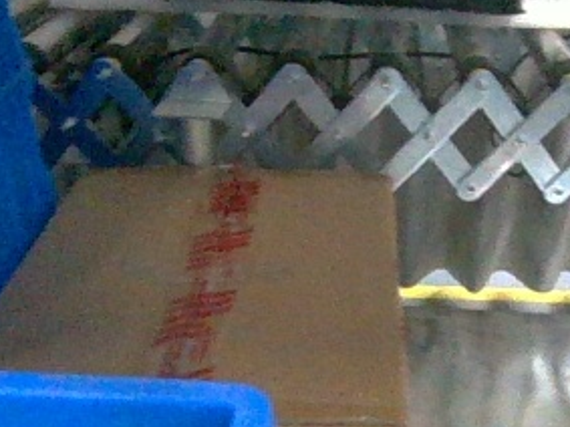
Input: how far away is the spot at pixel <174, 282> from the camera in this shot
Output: Around 802 mm
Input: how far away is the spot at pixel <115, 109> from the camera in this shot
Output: Around 1085 mm
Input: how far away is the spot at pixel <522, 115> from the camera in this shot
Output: Around 988 mm
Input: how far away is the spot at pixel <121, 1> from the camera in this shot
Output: Around 1166 mm
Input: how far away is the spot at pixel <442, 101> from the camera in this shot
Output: Around 1008 mm
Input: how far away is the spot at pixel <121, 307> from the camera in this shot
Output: Around 763 mm
